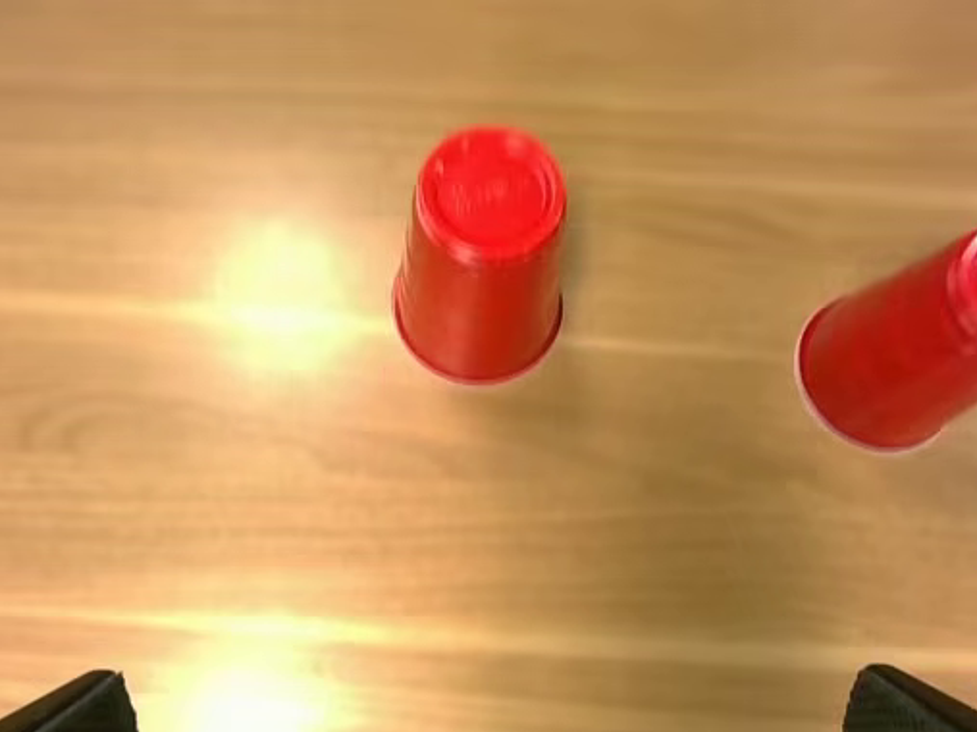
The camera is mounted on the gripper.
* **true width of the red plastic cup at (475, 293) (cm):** 7
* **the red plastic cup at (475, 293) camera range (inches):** 13
